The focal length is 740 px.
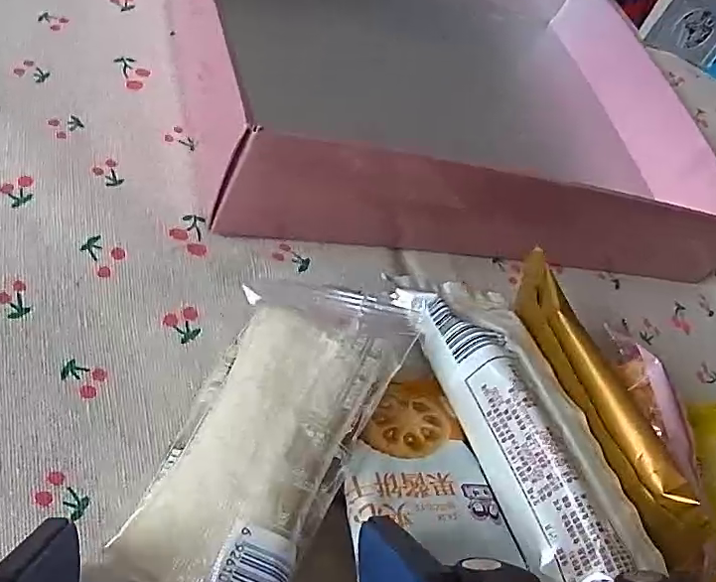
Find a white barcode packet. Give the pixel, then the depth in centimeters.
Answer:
(511,420), 19.3 centimeters

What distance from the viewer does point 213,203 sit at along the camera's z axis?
0.219 m

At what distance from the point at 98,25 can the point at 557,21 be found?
28.5cm

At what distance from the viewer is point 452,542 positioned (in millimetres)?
173

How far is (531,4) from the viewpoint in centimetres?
41.8

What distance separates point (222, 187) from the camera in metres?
0.211

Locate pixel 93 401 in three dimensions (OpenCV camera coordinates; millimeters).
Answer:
(-68, 28, 180)

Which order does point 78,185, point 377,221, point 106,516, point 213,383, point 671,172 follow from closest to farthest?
point 106,516 → point 213,383 → point 78,185 → point 377,221 → point 671,172

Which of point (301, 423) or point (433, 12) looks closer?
point (301, 423)

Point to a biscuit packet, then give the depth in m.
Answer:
(409,450), 0.189 m

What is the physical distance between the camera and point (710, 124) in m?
0.464

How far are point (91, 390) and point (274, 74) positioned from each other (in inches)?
6.33

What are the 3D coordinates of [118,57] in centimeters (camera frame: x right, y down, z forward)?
(-8.7, -9.0, 26.0)

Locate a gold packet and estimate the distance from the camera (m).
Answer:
(603, 401), 0.201 m

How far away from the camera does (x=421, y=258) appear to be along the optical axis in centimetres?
26.1

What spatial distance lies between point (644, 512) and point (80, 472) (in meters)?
0.148

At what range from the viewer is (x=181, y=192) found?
0.233 meters

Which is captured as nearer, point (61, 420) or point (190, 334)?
point (61, 420)

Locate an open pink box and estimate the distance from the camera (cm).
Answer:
[423, 203], 23.9 cm

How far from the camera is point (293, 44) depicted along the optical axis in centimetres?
30.8

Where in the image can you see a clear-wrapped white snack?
(264, 439)

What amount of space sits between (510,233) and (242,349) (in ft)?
0.397
